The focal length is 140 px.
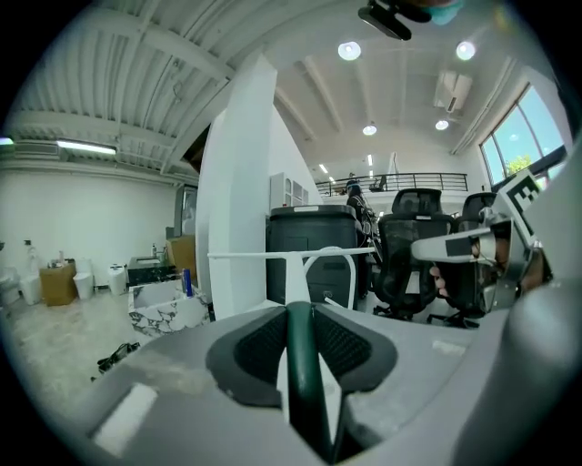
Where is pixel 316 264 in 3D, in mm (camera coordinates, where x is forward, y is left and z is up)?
(720, -110, -150)

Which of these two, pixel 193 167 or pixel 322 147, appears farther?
pixel 322 147

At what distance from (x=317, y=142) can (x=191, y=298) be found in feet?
21.332

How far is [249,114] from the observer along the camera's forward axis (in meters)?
0.598

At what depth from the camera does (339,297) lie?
2.267 ft

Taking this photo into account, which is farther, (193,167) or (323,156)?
(323,156)

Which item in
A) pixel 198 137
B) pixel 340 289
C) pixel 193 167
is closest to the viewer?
pixel 340 289

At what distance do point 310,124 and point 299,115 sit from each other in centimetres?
62.9

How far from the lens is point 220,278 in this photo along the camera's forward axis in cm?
60.0

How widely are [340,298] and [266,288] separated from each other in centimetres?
45.1

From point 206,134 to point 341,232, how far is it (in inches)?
91.41

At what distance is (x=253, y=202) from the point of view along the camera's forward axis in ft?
2.209

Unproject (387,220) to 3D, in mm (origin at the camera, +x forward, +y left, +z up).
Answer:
(747, -567, 97)

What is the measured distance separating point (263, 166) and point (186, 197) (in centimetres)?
180.1

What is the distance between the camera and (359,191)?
5.183 ft

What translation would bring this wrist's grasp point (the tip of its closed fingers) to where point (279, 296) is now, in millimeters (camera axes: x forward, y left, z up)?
(677, 103, -309)

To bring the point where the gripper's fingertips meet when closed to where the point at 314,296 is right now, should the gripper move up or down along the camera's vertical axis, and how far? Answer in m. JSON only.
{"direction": "down", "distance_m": 0.278}

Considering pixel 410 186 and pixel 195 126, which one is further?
pixel 410 186

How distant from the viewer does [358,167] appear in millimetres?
4939

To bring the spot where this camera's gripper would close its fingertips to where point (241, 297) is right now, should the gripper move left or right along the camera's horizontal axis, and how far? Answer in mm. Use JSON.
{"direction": "left", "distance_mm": 266}

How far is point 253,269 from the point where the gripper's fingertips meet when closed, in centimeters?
61.8

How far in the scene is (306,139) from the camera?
209.90 inches

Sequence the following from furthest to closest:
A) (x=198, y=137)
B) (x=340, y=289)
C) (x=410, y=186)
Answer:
(x=410, y=186) → (x=198, y=137) → (x=340, y=289)

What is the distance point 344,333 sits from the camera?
0.232ft

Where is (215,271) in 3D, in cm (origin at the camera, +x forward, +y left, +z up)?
(62.1, 39.8, -17.7)

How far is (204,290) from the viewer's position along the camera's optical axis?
123.3cm

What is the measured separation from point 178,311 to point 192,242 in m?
0.977
